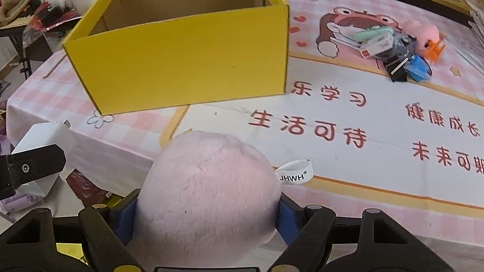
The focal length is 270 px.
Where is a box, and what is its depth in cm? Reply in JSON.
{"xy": [202, 33], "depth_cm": 25.1}
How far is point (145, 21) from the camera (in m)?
0.45
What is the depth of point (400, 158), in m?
0.23
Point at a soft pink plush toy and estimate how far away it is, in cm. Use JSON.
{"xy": [210, 193], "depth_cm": 10.5}
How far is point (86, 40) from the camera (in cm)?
25.0
